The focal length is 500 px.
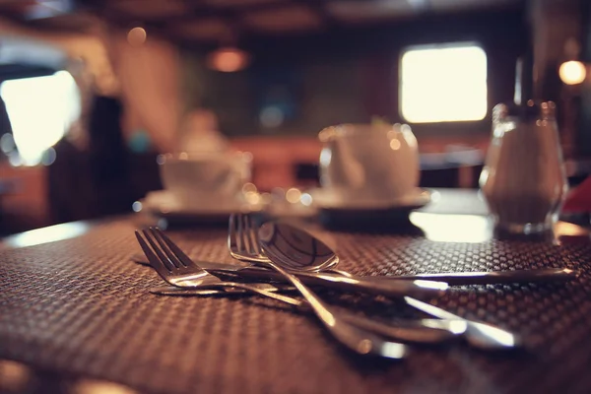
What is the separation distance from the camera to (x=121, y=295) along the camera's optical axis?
0.37m

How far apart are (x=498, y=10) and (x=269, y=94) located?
2923 mm

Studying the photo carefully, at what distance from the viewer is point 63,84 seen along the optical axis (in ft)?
21.5

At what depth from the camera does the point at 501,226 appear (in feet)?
2.19

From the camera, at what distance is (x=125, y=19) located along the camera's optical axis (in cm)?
558

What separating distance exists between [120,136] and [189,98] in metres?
3.69

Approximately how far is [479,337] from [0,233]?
3.73 meters

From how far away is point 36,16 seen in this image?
5.31 metres

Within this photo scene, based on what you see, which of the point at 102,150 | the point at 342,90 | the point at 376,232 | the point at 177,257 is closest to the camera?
the point at 177,257

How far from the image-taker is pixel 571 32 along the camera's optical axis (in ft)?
15.6

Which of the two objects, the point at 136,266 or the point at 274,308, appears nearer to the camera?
the point at 274,308

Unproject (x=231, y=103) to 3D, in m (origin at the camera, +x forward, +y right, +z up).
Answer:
(6.99, -0.89, 1.31)

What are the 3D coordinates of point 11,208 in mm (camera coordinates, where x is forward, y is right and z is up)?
(3969, -2269, -90)

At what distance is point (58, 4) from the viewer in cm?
483

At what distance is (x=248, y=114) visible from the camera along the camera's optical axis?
6918 millimetres

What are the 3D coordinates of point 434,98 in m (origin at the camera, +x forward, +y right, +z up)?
(5.96, 1.67, 1.18)

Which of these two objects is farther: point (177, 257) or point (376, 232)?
point (376, 232)

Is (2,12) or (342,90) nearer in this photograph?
(2,12)

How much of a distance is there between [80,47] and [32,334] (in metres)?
6.63

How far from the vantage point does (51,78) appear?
6656 millimetres

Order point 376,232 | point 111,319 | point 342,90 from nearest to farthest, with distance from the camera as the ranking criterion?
point 111,319, point 376,232, point 342,90

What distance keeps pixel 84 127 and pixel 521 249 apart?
4.52 m

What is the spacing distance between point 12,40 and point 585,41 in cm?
593
